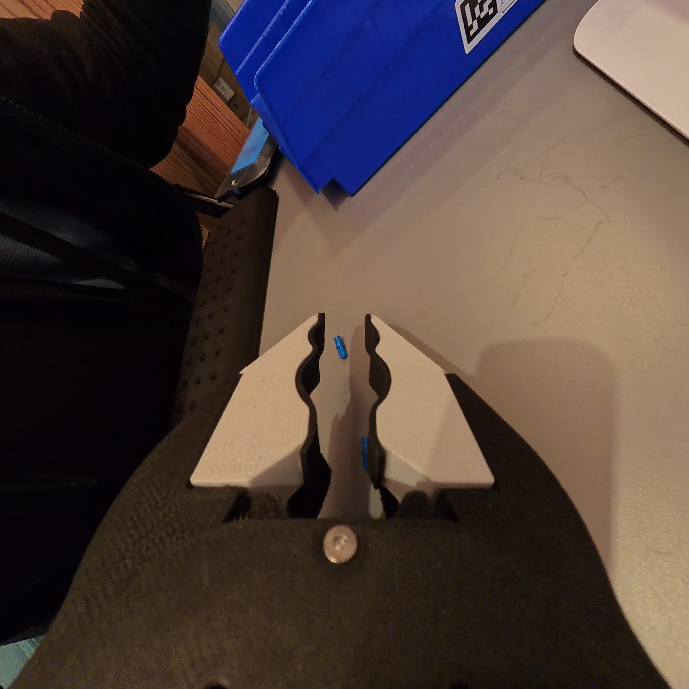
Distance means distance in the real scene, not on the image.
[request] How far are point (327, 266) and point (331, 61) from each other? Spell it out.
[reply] one hundred twenty millimetres
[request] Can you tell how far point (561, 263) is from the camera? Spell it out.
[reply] one hundred thirty-four millimetres
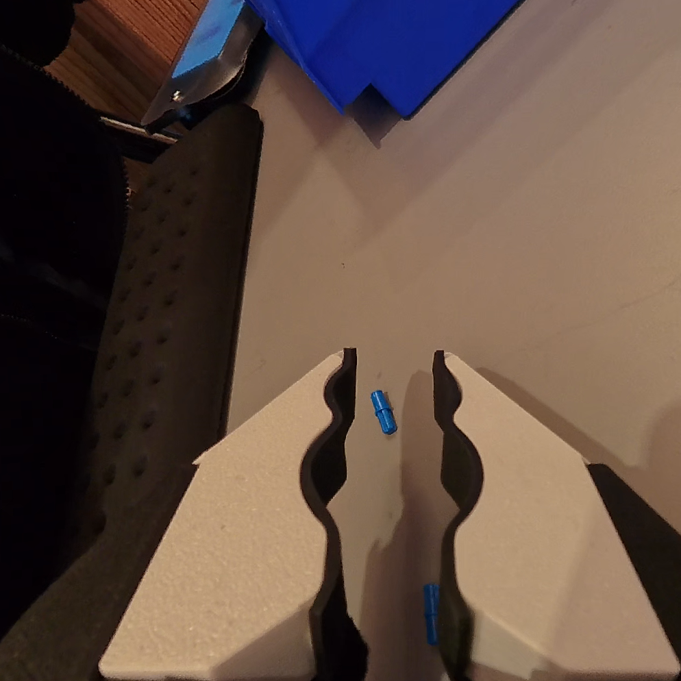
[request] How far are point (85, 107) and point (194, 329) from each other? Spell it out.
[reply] one hundred eighty-three millimetres
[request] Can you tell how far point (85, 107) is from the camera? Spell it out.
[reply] three hundred sixty-five millimetres
